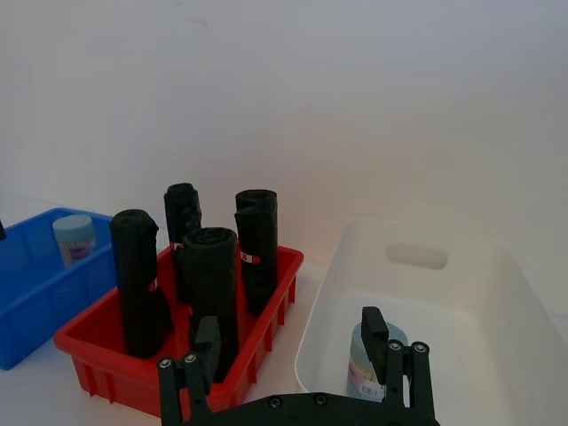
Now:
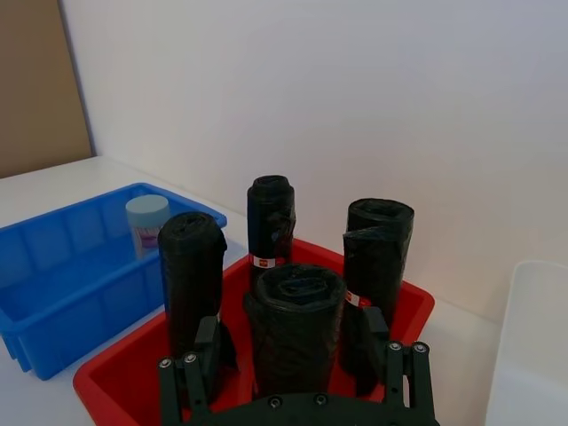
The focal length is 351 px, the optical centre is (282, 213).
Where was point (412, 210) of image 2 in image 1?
[275, 193]
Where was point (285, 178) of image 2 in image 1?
[190, 184]
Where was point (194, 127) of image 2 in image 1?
[101, 155]
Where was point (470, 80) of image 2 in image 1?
[306, 109]
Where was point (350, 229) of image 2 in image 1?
[238, 209]
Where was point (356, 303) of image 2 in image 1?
[250, 260]
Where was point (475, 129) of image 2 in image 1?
[314, 140]
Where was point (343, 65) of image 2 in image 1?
[222, 101]
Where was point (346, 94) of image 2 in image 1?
[227, 121]
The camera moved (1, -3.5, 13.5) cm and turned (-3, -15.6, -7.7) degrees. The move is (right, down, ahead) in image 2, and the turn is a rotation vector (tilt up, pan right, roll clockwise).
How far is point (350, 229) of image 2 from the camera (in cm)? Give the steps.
Same point in image 1: (238, 209)
Lens distortion: small
Without the rotation = (238, 209) rotated by (3, 15.6, 7.7) degrees = (336, 191)
Shift in y = 191 − 229 = -38 px
Pixels from centre = 191 − 213 = -22 px
Depth = (focal length × move down − pixels from centre × move ahead) ÷ shift = (351 × (-3.5) − (-22) × 13.5) ÷ (-38) = (-1228.5 − (-297)) ÷ (-38) = -931.5 ÷ (-38) = 24.5 cm
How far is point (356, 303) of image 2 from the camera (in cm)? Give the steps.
Same point in image 1: (250, 260)
Lens distortion: small
Without the rotation = (250, 260) rotated by (3, 15.6, 7.7) degrees = (341, 243)
Shift in y = 243 − 303 = -60 px
Pixels from centre = 243 − 213 = 30 px
Depth = (focal length × move down − pixels from centre × move ahead) ÷ shift = (351 × (-3.5) − 30 × 13.5) ÷ (-60) = (-1228.5 − 405) ÷ (-60) = -1633.5 ÷ (-60) = 27.2 cm
